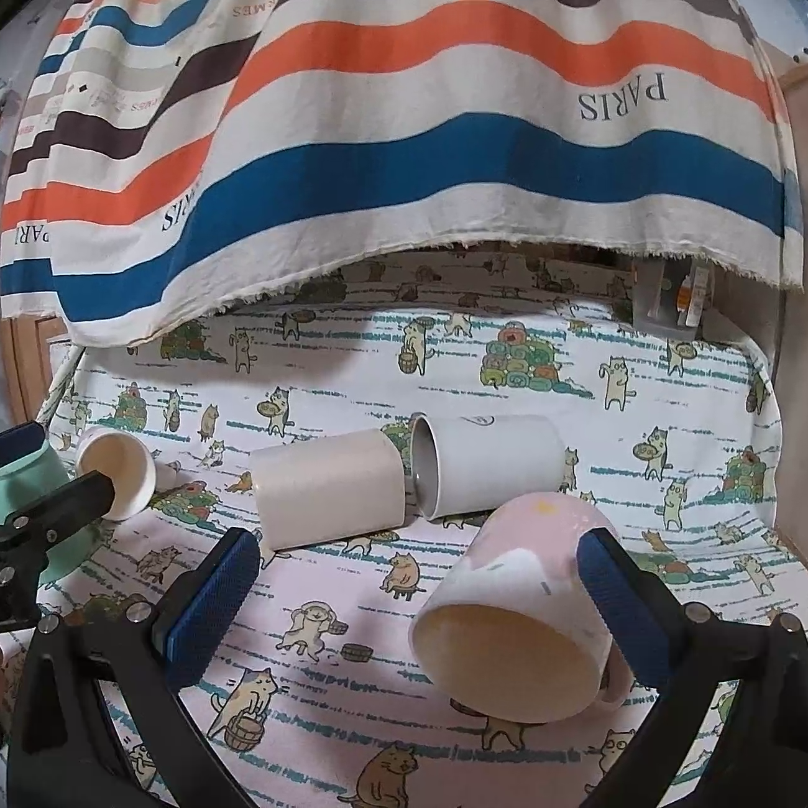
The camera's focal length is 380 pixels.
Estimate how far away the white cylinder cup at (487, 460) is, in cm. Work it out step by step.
Real size ~ 7.1 cm
Opposite edges: (487, 415), (487, 509)
Apparent size = 509 - 415 = 94 px
Depth = focal length * real size / apparent size = 380 * 7.1 / 94 = 28.7 cm
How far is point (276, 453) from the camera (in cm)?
25.4
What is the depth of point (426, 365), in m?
0.36
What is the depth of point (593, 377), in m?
0.33
